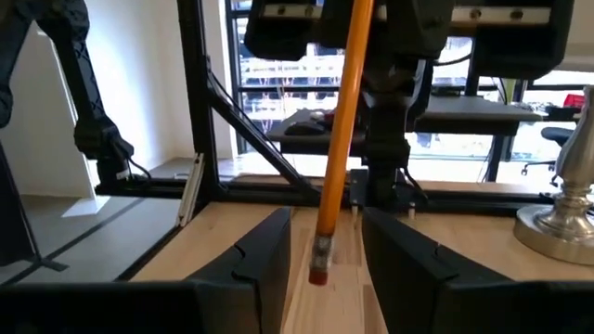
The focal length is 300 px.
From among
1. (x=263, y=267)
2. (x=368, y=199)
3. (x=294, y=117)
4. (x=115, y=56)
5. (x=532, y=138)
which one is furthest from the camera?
(x=532, y=138)

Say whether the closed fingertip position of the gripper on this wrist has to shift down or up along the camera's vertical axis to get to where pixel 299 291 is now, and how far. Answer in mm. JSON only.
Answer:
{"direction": "down", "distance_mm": 138}

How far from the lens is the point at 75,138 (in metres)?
0.621

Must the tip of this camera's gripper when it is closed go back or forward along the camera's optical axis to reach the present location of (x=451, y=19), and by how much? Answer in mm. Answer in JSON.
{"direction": "forward", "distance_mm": 66}

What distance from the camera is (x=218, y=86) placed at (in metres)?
0.590

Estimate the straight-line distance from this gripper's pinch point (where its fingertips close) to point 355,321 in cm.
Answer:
27.6

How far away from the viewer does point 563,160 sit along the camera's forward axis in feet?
1.434

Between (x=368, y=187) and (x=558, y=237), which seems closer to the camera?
(x=558, y=237)

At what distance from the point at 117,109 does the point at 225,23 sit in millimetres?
1476

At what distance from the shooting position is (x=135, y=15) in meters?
3.049

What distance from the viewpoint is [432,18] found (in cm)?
16.6

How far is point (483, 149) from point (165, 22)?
12.294 feet

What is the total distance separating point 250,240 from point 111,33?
3.485 metres

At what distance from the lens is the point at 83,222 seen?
2.200 metres

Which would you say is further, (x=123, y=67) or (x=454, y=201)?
(x=123, y=67)

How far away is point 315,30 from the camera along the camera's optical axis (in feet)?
0.640

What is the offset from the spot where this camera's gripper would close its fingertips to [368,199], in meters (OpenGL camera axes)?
(0.115, -0.042, -0.474)

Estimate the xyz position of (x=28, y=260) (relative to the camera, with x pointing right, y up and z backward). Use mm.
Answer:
(-1547, -522, -1678)

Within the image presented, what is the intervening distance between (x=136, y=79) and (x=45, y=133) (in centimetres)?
98.9

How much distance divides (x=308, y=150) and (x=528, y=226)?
59.3 centimetres

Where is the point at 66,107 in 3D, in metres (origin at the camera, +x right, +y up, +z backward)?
(-1.851, 0.471, -2.329)

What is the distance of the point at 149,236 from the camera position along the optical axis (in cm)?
201.4

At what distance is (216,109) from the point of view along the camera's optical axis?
1.897 feet

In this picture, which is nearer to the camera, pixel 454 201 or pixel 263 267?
pixel 263 267

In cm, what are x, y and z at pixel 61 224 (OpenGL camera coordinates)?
(-176.0, -41.3, -217.2)

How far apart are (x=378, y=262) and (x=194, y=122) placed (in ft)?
1.846

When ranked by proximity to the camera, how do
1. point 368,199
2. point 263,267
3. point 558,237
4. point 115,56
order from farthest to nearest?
point 115,56 → point 368,199 → point 558,237 → point 263,267
